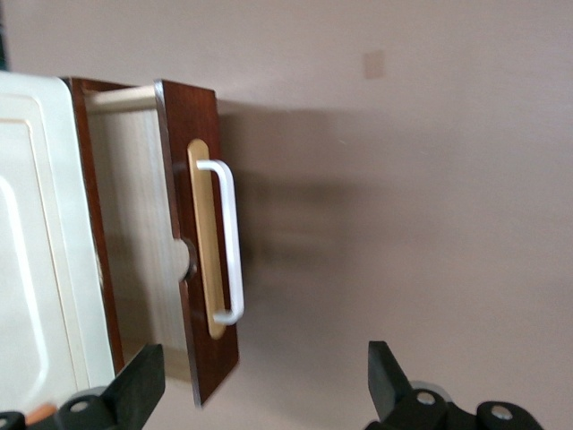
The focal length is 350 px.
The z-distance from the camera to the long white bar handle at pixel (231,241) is 0.346 m.
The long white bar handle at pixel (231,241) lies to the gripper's left.
